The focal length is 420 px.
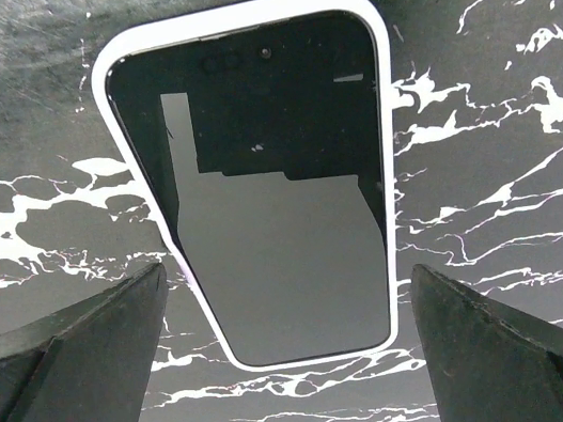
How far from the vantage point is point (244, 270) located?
15.2cm

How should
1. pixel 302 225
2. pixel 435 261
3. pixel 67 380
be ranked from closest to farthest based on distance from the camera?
pixel 67 380
pixel 302 225
pixel 435 261

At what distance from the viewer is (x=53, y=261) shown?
15.6cm

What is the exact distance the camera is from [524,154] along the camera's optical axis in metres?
0.14

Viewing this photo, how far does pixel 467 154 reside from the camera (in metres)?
0.14

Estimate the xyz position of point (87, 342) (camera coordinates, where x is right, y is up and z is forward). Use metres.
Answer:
(-0.043, -0.029, 0.092)

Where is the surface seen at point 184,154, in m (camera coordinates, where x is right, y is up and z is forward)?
(-0.028, 0.016, 0.121)

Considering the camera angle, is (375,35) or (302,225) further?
(302,225)

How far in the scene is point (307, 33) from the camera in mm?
103

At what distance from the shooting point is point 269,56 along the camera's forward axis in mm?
106

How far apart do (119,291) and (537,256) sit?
168 millimetres

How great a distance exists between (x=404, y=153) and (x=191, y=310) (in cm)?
10.9

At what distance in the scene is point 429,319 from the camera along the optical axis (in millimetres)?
124

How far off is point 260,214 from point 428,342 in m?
0.07

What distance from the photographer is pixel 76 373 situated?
0.09 metres

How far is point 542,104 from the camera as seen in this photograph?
130 millimetres

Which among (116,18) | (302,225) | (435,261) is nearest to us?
(116,18)

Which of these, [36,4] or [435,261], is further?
[435,261]

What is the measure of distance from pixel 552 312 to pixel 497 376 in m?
0.15

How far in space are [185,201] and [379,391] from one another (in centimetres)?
17.9

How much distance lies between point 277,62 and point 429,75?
4.6 cm

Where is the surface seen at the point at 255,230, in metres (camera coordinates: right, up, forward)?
(-0.009, -0.006, 0.140)

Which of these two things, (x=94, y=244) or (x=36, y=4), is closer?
(x=36, y=4)
